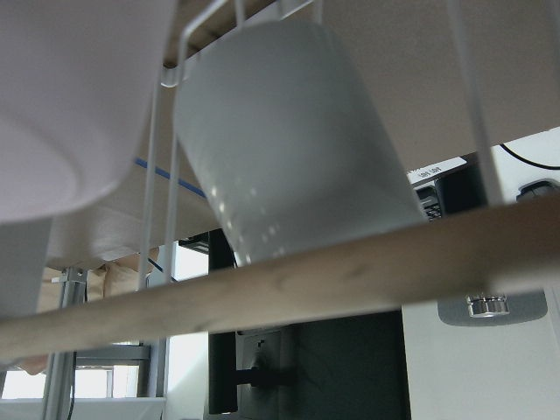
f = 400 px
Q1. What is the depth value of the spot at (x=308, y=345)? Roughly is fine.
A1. Approximately 53 cm.

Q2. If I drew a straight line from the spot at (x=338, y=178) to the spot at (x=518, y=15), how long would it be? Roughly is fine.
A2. My estimate is 20 cm.

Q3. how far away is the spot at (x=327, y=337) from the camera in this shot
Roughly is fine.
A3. That's 50 cm.

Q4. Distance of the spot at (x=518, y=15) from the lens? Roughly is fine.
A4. Depth: 23 cm.

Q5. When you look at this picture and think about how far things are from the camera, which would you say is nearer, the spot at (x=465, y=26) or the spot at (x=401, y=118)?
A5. The closer one is the spot at (x=465, y=26).

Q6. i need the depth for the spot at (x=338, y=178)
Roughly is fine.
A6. It's roughly 11 cm from the lens.

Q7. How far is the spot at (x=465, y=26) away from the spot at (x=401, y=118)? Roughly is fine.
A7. Roughly 9 cm.

